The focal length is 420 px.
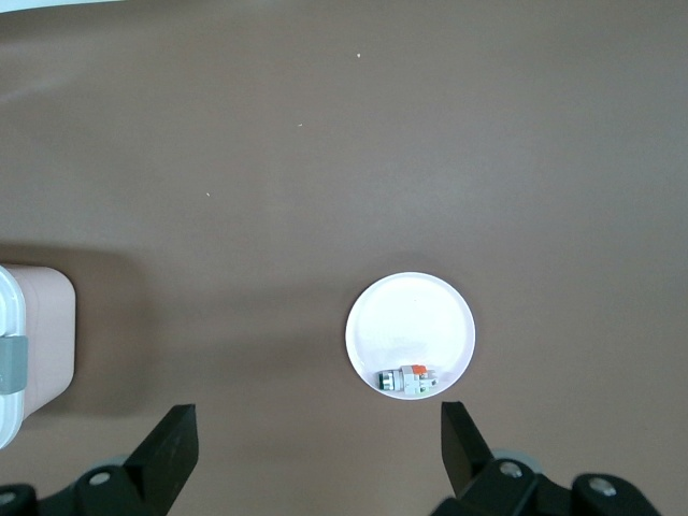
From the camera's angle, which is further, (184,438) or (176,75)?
(176,75)

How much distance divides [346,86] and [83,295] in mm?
497

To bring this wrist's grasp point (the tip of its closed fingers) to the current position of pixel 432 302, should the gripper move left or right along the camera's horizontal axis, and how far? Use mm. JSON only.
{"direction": "right", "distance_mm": 135}

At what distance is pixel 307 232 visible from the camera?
60.6 centimetres

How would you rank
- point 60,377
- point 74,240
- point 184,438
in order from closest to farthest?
point 184,438 < point 60,377 < point 74,240

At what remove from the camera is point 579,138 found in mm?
588

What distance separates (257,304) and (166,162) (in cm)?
24.7

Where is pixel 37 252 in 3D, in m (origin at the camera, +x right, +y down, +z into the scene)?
(-0.463, -0.011, 0.617)

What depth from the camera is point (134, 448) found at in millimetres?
628

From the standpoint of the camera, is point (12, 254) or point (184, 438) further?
point (12, 254)

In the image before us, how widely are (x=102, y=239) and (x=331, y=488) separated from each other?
0.507 meters

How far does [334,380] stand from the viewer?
617 mm

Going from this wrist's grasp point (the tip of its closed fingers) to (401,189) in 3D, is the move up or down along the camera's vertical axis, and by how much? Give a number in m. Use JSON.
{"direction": "up", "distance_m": 0.160}

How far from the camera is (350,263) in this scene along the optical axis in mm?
607

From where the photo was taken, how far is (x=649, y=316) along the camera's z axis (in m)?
0.600

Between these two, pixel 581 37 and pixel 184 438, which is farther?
pixel 581 37

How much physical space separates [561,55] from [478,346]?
17.00 inches

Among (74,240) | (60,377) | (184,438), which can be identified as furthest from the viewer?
(74,240)

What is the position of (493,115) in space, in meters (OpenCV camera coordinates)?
(0.210, -0.205, 0.590)

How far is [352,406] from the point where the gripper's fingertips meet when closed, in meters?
0.482

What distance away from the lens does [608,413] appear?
60.9cm

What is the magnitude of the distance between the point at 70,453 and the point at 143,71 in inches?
23.03

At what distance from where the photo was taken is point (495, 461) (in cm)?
10.7

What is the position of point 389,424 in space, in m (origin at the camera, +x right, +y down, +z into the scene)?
(0.064, 0.245, 0.618)

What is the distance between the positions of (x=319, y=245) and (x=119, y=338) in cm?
33.2

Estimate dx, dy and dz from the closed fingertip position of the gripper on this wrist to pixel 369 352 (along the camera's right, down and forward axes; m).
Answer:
(0.044, 0.075, 0.445)

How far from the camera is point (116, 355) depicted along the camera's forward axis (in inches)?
24.49
